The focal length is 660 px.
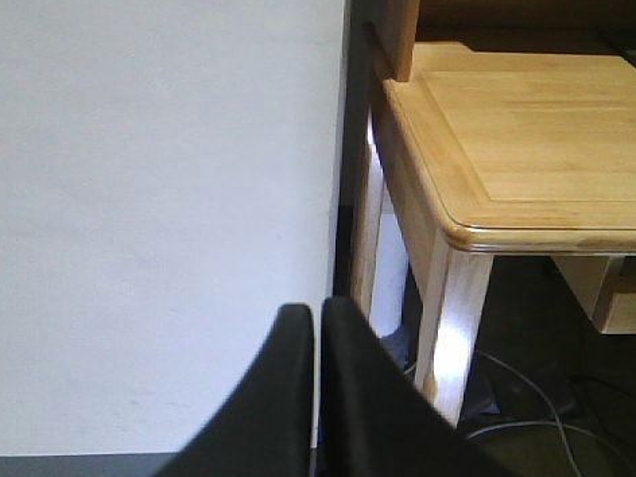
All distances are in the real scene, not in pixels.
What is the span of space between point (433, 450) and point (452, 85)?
0.709m

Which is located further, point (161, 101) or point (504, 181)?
point (161, 101)

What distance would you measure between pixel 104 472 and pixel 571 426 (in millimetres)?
837

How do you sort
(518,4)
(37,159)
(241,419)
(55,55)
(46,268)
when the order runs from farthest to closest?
(518,4) → (46,268) → (37,159) → (55,55) → (241,419)

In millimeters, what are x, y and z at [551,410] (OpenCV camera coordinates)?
(445, 325, 1319)

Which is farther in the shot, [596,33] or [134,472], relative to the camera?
[134,472]

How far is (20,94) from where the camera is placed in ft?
2.351

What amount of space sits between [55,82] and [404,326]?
2.906 feet

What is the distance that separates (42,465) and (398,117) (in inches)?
29.90

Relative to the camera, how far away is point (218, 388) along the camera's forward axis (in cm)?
98.2

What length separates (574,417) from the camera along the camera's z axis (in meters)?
1.320

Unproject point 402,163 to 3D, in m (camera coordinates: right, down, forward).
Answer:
(0.085, -0.075, 0.670)

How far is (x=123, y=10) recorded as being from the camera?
2.209 ft

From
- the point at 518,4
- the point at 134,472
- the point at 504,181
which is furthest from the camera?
the point at 134,472

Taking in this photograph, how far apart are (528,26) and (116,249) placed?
2.104 feet

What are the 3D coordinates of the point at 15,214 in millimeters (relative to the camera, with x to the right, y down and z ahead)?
(-359, -28, 799)

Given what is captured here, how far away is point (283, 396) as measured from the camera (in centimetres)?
8.7

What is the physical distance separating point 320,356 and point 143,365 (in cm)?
88.6

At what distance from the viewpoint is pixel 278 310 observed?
2.979ft

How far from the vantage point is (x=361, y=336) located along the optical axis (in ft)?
0.341

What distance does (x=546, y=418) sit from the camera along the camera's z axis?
1308mm

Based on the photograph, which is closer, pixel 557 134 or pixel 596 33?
pixel 557 134

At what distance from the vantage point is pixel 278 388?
8.9cm
